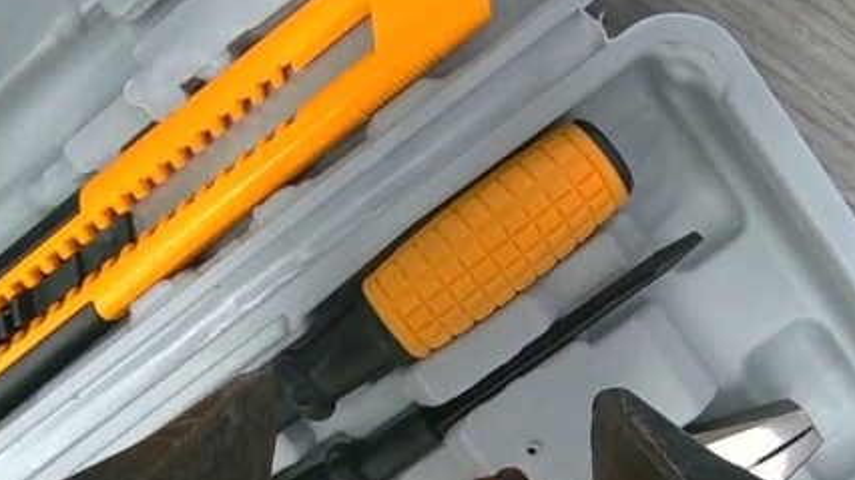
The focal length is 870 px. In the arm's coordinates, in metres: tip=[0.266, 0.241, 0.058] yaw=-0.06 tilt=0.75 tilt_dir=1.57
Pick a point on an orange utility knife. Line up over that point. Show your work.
Orange utility knife: pixel (296, 95)
Spot straight below the gripper: (438, 370)
Offset right in the picture ≈ -0.028 m
Offset up in the picture ≈ 0.054 m
Picture right, in the arm's axes = (cos(yaw), sin(yaw)) = (cos(-0.06), sin(-0.06)) = (0.998, -0.060)
Picture up, in the arm's axes = (-sin(yaw), cos(yaw)) = (0.060, 0.998)
Move = offset right × picture right + offset up × picture up = -0.028 × (0.998, -0.060) + 0.054 × (0.060, 0.998) = (-0.025, 0.056) m
Target = tip + move = (0.266, 0.241) + (-0.025, 0.056) = (0.241, 0.297) m
Length of the move = √((-0.025)² + 0.056²) = 0.061 m
Lined up already (within 0.02 m)? 0.061 ≥ 0.02, so no
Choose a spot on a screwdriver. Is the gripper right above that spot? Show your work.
Screwdriver: pixel (492, 242)
Spot straight below the gripper: (438, 370)
Offset right in the picture ≈ 0.010 m
Offset up in the picture ≈ 0.027 m
Picture right, in the arm's axes = (cos(yaw), sin(yaw)) = (cos(-0.06), sin(-0.06)) = (0.998, -0.060)
Picture up, in the arm's axes = (-sin(yaw), cos(yaw)) = (0.060, 0.998)
Move = offset right × picture right + offset up × picture up = 0.010 × (0.998, -0.060) + 0.027 × (0.060, 0.998) = (0.012, 0.026) m
Target = tip + move = (0.266, 0.241) + (0.012, 0.026) = (0.278, 0.267) m
Length of the move = √(0.012² + 0.026²) = 0.029 m
Lined up (within 0.02 m)? 0.029 ≥ 0.02, so no
